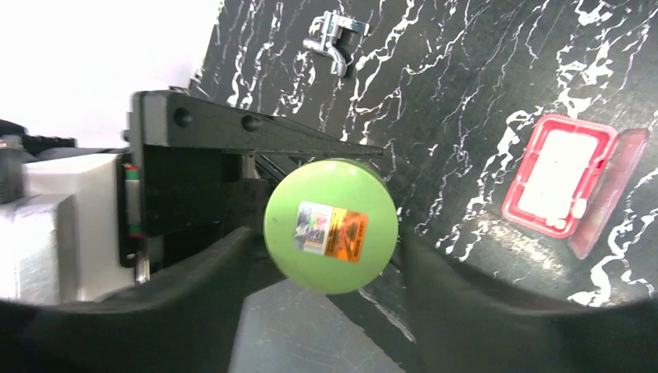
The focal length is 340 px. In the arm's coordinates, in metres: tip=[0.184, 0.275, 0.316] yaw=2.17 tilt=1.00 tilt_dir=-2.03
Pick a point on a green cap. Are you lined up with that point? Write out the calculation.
Green cap: at (330, 229)
Going straight down, the gripper lands at: (325, 233)
Offset right in the picture ≈ 0.018 m
Offset up in the picture ≈ 0.006 m
Picture right, in the arm's axes = (cos(yaw), sin(yaw)) = (cos(2.17), sin(2.17)) = (-0.564, 0.826)
Picture up, in the arm's axes = (-sin(yaw), cos(yaw)) = (-0.826, -0.564)
Move = offset right × picture right + offset up × picture up = 0.018 × (-0.564, 0.826) + 0.006 × (-0.826, -0.564) = (-0.015, 0.011) m
Goal = tip + move = (0.184, 0.275) + (-0.015, 0.011) = (0.169, 0.286) m
Length of the move = √((-0.015)² + 0.011²) = 0.019 m
Lined up (within 0.02 m)? 0.019 < 0.02, so yes
